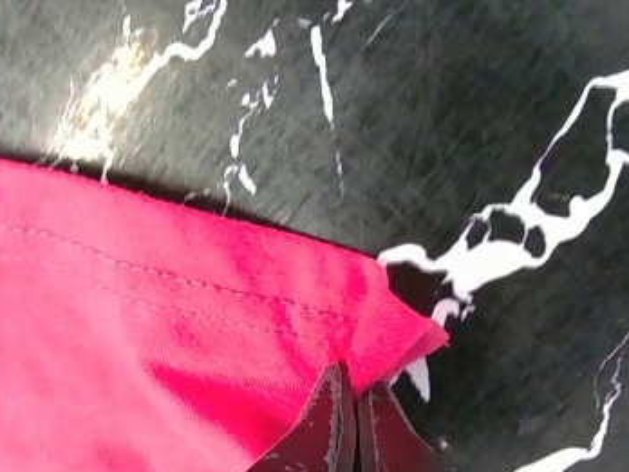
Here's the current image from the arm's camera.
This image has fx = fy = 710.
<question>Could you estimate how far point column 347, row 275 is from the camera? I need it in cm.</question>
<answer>14.4 cm</answer>
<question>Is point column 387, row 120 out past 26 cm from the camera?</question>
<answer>no</answer>
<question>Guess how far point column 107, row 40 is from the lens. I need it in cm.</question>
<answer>14.7 cm</answer>
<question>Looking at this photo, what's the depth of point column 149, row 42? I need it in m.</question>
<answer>0.146 m</answer>
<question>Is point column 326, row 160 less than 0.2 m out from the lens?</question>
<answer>yes</answer>
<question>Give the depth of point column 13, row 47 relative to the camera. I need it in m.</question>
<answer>0.151 m</answer>
